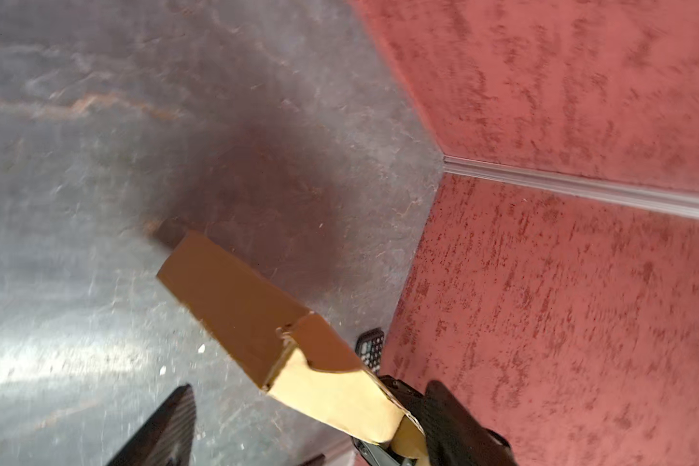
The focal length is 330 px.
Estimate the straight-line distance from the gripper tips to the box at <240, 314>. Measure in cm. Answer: 14.0
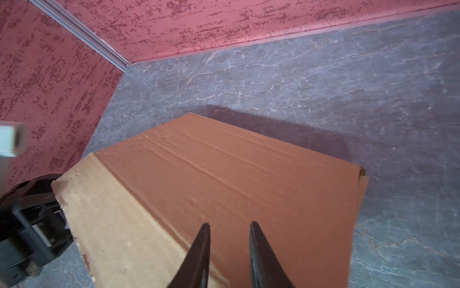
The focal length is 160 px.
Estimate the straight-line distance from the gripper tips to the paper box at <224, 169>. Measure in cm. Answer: 8.4
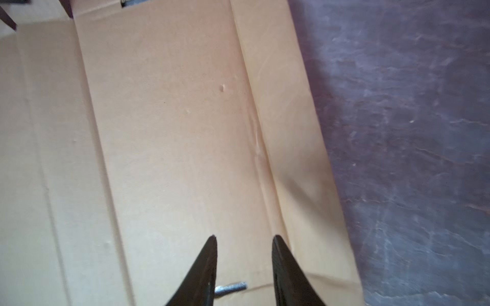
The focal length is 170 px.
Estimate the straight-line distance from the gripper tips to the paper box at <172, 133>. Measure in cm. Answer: 11.7
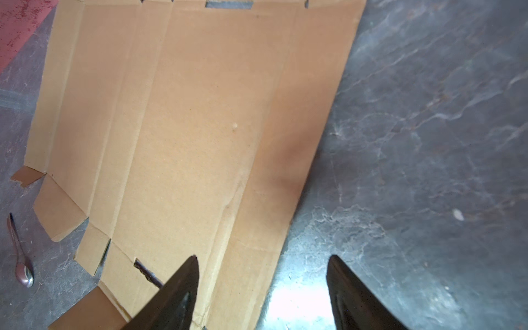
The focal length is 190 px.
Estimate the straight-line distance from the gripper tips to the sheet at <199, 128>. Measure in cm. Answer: 13.6
